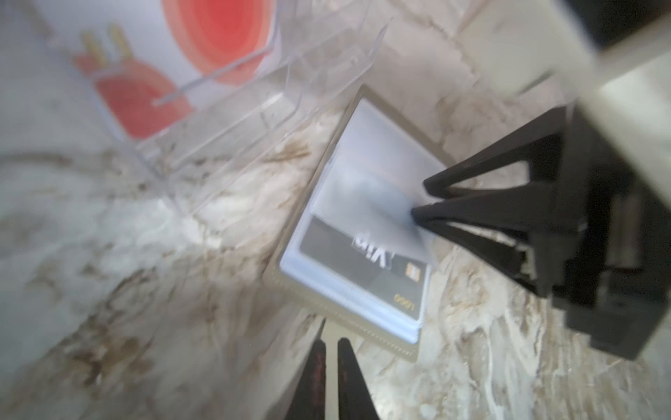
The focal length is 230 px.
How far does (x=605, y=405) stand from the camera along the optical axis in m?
0.214

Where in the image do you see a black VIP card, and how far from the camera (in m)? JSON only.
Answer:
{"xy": [362, 261], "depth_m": 0.145}

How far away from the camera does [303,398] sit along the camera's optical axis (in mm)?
67

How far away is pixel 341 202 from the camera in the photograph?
15.1cm

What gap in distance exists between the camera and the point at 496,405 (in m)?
0.161

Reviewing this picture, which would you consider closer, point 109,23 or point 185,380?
point 109,23

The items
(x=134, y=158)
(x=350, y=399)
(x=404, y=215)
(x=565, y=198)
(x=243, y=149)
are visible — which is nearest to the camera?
(x=350, y=399)

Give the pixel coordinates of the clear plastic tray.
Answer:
(254, 127)

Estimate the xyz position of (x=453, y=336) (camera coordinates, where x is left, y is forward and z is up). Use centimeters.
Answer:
(-8.3, 16.1, -7.5)

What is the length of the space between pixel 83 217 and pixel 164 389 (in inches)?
2.88

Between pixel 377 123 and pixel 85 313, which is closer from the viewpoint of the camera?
pixel 85 313

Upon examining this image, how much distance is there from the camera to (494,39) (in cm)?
5.9

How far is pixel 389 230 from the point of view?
0.527 ft

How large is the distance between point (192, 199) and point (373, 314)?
113 millimetres

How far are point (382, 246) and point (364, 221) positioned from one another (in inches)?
0.77

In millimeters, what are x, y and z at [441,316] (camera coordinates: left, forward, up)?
(-76, 161, -63)

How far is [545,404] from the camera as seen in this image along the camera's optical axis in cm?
18.1

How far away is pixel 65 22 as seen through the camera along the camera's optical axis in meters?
0.061

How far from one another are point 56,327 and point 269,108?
134 mm
